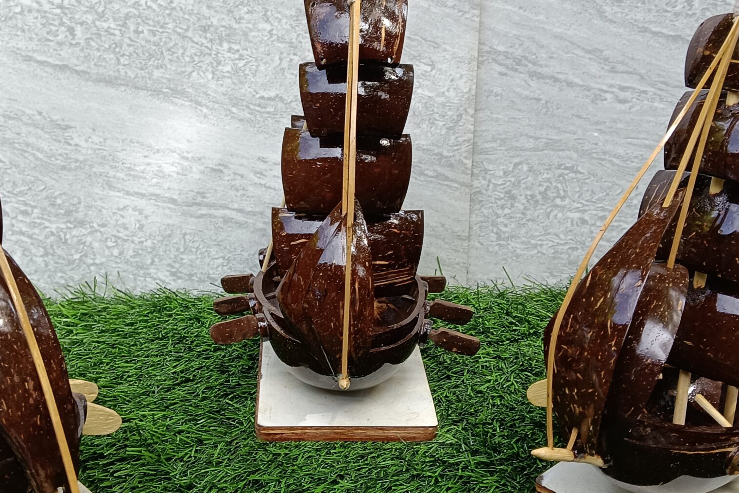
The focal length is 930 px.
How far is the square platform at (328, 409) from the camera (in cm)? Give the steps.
Opposite edges: (256, 392), (430, 393)
Actual size ≈ 12.7 cm
Size in the image = √((430 - 256)² + (393 - 392)²) = 174 px
Distance from the camera = focal length × actual size / size in the image = 930 × 12.7 / 174 = 67.9 cm
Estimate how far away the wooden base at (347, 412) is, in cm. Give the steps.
Opposite edges: (257, 392), (433, 401)
Actual size ≈ 12.9 cm
Size in the image = √((433 - 257)² + (401 - 392)²) = 176 px
Distance from the camera = focal length × actual size / size in the image = 930 × 12.9 / 176 = 68.2 cm
